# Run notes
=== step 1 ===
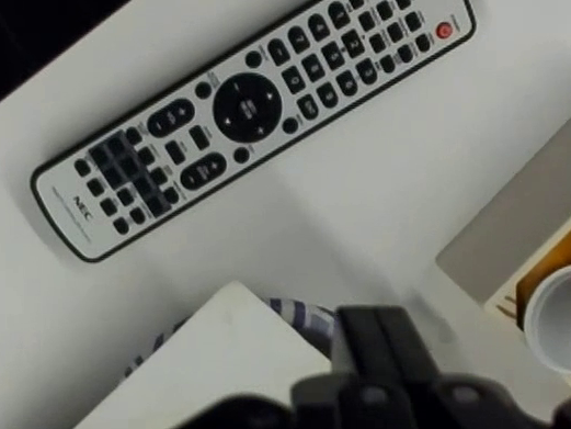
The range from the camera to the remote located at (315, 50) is 0.355 metres.
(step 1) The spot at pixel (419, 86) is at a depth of 0.388 metres.
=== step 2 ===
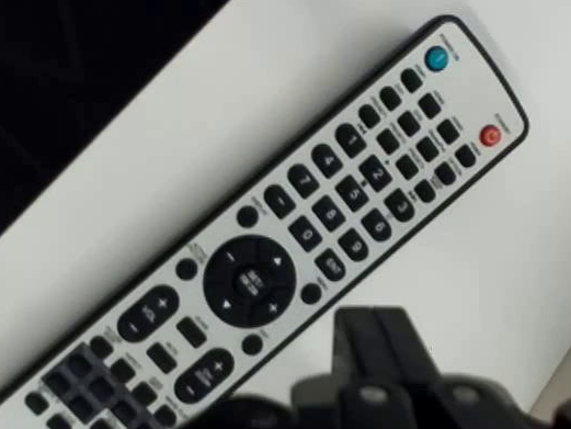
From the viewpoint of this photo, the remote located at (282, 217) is 0.254 metres away.
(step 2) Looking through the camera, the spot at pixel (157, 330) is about 0.248 metres away.
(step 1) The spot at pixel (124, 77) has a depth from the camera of 0.358 metres.
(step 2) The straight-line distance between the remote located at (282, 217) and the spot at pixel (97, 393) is 0.080 metres.
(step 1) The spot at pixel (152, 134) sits 0.347 metres from the camera.
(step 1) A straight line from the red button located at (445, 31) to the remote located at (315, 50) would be 0.057 metres long.
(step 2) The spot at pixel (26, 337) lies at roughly 0.254 metres from the camera.
